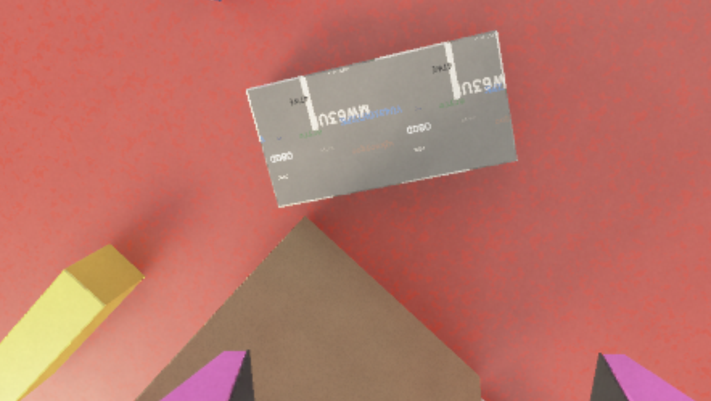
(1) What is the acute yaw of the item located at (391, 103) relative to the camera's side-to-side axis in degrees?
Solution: Approx. 13 deg.
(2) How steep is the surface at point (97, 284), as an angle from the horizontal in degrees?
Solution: Approx. 89 deg.
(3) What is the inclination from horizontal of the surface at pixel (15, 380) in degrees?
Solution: Approx. 0 deg.
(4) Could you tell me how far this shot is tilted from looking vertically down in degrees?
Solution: Approx. 17 deg.
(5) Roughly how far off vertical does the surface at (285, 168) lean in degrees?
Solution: Approx. 90 deg.
